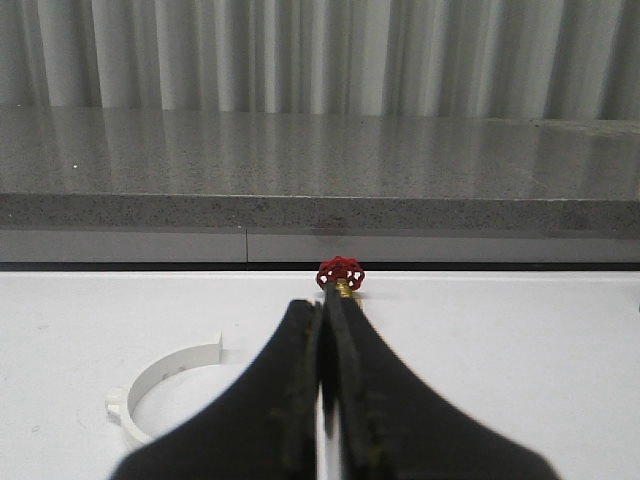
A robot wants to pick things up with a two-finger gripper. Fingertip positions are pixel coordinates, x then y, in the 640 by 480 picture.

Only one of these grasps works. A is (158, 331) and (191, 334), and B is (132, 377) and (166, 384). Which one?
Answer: B

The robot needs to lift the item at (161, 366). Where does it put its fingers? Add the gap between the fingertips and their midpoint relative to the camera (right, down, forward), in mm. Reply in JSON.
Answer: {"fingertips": [[129, 365], [197, 376]], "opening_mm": 62, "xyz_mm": [-132, 128, 412]}

